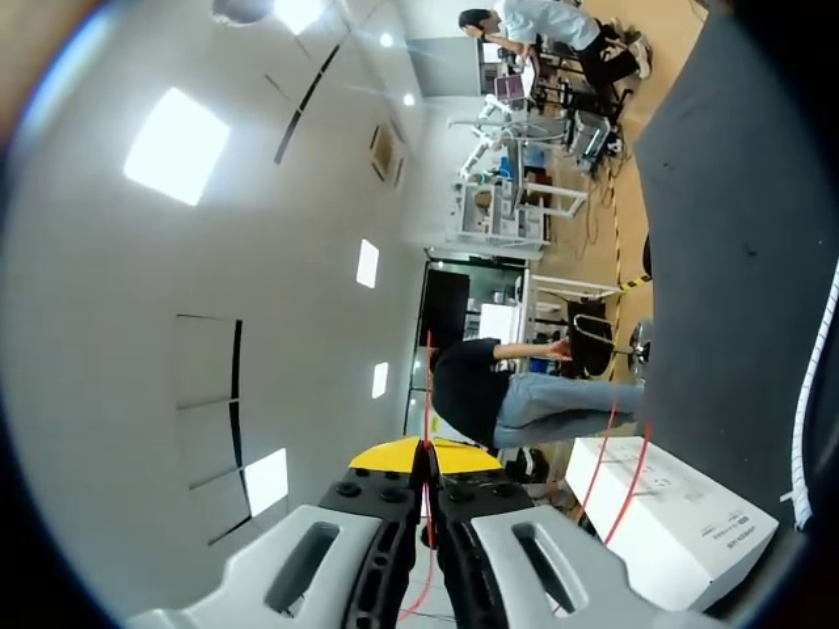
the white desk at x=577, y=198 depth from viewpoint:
233.4 centimetres
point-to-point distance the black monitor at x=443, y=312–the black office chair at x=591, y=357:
123.0 centimetres
